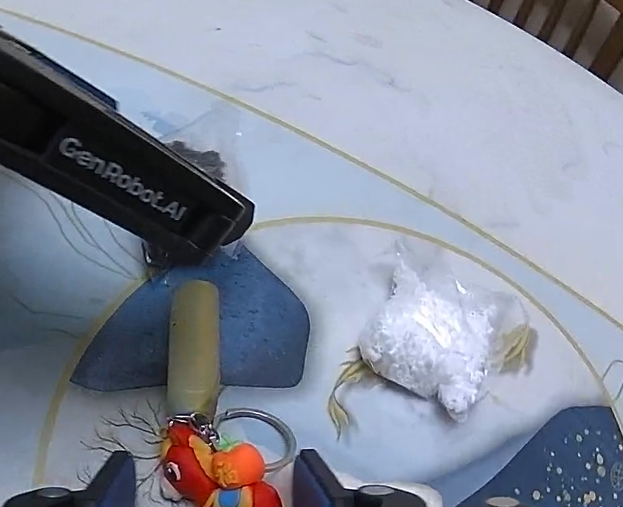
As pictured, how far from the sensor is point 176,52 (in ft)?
1.08

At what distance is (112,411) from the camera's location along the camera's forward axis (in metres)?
0.18

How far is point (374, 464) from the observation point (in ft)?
0.64

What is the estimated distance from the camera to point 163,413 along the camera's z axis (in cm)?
18.7

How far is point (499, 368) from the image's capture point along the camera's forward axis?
238mm

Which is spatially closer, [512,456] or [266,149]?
[512,456]

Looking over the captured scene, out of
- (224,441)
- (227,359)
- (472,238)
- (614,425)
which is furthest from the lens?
(472,238)

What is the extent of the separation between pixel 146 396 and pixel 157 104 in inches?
6.52

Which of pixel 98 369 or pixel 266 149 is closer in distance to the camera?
pixel 98 369

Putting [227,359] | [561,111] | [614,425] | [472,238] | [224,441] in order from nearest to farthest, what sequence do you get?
1. [224,441]
2. [227,359]
3. [614,425]
4. [472,238]
5. [561,111]

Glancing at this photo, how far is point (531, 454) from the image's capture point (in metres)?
0.22

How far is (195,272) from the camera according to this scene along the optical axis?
0.23m

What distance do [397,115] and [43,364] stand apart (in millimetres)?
242

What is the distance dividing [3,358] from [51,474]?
48mm

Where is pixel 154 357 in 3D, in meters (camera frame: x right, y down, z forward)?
(-0.056, 0.037, 0.200)

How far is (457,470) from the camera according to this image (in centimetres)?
20.3

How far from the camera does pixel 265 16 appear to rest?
0.38 metres

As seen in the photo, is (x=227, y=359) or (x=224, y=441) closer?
(x=224, y=441)

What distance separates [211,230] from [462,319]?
129 mm

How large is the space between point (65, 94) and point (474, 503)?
0.619ft

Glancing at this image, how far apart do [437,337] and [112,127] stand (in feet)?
0.48

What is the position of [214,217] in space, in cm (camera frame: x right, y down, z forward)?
(-2.3, -0.9, 13.8)

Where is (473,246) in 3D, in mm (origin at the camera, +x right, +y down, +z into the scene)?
(81, -5, 281)
